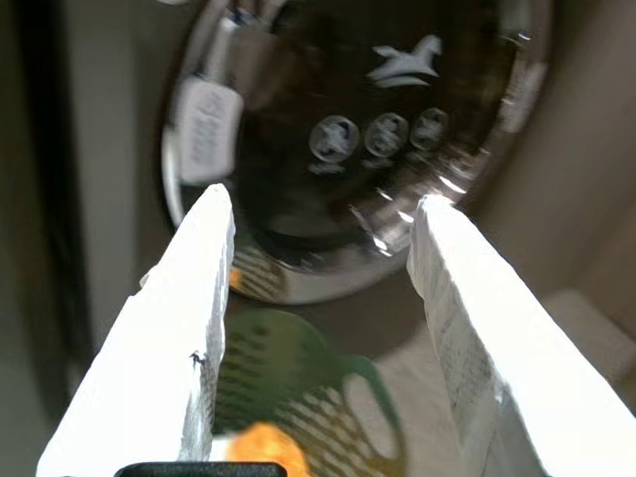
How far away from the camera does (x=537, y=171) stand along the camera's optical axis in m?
0.900

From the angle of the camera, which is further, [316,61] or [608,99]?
[608,99]

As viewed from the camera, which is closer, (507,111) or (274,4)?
(274,4)

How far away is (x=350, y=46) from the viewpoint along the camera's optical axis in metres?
0.490

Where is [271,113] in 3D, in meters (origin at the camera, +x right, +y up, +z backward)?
(-0.046, 0.117, -0.480)

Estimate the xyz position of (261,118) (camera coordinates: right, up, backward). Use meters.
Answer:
(-0.055, 0.112, -0.475)

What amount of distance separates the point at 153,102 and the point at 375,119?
0.265m

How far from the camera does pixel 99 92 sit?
396 millimetres

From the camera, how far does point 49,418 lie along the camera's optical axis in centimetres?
60.9

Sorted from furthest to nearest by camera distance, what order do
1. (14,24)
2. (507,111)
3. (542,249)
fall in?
(542,249)
(507,111)
(14,24)

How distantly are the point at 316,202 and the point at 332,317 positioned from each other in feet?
0.766

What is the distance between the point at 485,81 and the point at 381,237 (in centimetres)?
23.9

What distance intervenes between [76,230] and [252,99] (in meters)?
0.222

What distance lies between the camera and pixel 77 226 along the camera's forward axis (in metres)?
0.492

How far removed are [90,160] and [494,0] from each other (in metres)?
0.472

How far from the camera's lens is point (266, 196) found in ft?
1.782

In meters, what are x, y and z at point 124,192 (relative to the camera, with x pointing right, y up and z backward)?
(-0.181, 0.043, -0.463)

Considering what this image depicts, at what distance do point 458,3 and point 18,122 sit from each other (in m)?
0.450

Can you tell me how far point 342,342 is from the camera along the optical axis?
842mm

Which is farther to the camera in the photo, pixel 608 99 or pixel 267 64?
pixel 608 99

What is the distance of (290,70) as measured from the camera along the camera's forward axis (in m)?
0.461

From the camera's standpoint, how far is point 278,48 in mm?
437

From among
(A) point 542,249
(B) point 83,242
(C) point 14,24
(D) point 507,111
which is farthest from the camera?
(A) point 542,249
